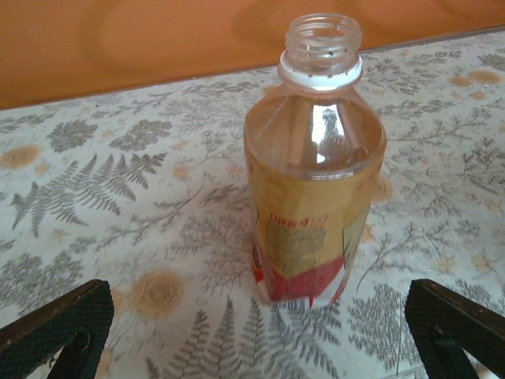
Side to side, the width of the upright amber-brown plastic bottle located at 314,197 is about 60mm.
The picture puts the upright amber-brown plastic bottle located at 314,197 at a depth of 130mm.
